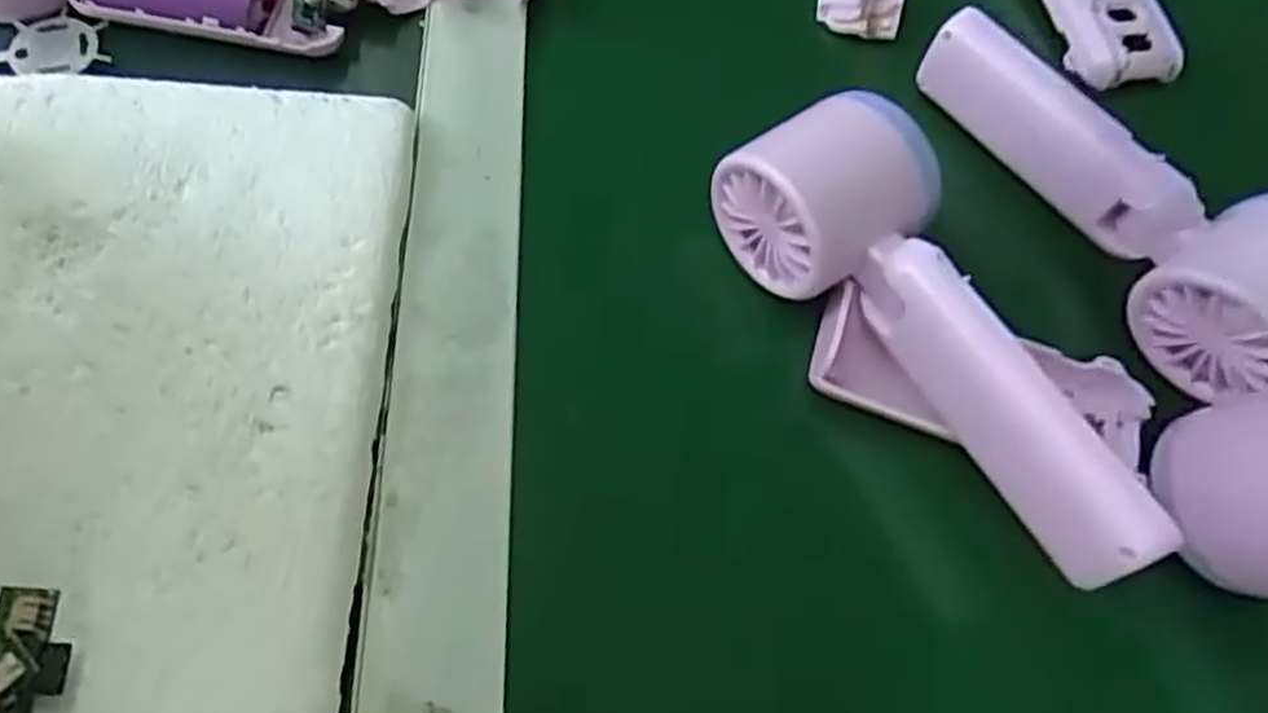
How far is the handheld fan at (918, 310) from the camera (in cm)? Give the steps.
Edges: (763, 133), (1135, 571)
Real size: about 17.9 cm
Size in the image = sqrt((1135 - 763)^2 + (571 - 133)^2) = 575 px
Focal length: about 920 px
Distance = focal length * real size / size in the image = 920 * 17.9 / 575 = 28.6 cm
